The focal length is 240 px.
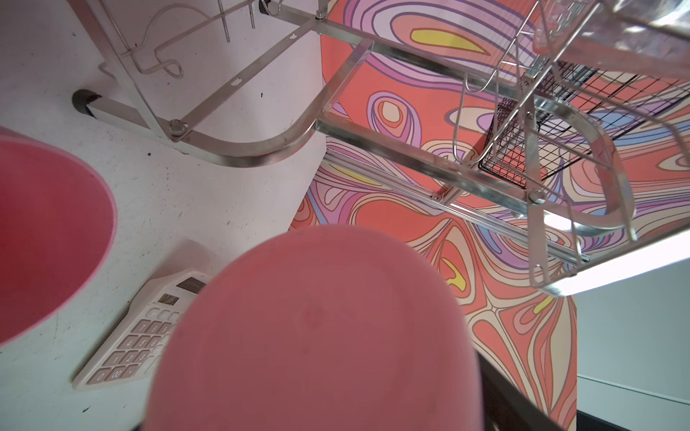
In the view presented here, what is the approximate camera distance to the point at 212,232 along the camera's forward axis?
1.239 ft

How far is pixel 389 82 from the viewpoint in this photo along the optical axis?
22.24 inches

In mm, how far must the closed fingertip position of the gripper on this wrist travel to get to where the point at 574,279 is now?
117

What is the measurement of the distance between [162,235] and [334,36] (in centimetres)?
30.4

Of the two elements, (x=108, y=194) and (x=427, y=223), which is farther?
(x=427, y=223)

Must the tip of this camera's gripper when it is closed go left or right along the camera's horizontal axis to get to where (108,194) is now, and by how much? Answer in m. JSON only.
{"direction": "left", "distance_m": 0.112}

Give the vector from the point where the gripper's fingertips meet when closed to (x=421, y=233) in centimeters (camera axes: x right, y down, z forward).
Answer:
(25.3, 1.9, 72.4)

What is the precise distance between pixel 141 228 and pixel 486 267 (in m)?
0.88

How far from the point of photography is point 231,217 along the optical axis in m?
0.41

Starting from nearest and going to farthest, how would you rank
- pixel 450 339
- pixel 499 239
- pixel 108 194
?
pixel 450 339 → pixel 108 194 → pixel 499 239

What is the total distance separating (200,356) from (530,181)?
0.22 metres

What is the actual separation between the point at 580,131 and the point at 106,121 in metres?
0.43

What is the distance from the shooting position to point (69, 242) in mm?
119

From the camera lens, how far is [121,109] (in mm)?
168

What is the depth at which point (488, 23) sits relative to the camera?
405 mm

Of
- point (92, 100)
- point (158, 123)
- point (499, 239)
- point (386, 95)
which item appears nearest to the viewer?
point (158, 123)

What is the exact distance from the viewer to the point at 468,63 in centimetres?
47.0

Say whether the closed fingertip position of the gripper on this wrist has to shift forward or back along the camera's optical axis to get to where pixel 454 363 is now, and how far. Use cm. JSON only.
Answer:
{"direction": "back", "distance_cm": 3.5}

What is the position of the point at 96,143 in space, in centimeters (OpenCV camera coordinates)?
(-19.7, -5.1, 18.9)

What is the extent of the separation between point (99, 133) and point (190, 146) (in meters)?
0.10

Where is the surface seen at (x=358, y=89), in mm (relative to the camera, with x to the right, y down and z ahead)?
(28, -292, 614)

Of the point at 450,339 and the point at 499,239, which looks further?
the point at 499,239

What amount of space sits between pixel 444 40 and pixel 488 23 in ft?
0.24

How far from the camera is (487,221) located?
825 millimetres

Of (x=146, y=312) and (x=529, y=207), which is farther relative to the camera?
(x=146, y=312)

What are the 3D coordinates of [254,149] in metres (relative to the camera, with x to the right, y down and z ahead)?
(-0.063, -0.040, 0.164)

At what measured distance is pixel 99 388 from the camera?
0.26m
